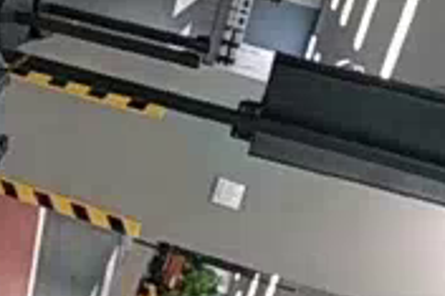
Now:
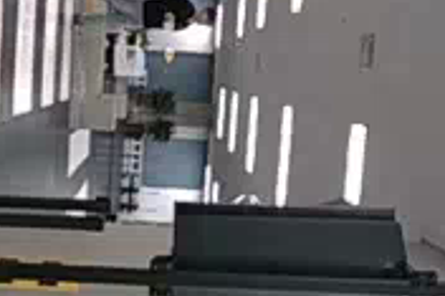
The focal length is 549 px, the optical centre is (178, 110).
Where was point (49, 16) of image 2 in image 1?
out of view
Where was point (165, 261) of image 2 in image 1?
[254, 107]
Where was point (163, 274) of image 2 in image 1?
[249, 118]
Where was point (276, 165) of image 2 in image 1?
[387, 47]
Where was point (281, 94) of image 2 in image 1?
out of view
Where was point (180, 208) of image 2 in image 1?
[280, 59]
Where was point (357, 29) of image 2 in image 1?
out of view
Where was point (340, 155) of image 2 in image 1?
out of view
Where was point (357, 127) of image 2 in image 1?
out of view
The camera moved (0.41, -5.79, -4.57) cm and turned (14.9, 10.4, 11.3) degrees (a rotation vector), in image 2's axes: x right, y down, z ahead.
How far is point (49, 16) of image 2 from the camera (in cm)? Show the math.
Same point in image 1: out of view, so can't triangulate
Depth ≈ 510.3 cm
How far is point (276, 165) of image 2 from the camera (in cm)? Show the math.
Same point in image 1: (387, 47)
Lens distortion: small
Corrected for the turn = (387, 47) rotated by (-14.9, -10.4, -11.3) degrees = (277, 161)
Parallax in y = 161 - 165 = -4 px, too small to triangulate
Depth ≈ 688.9 cm
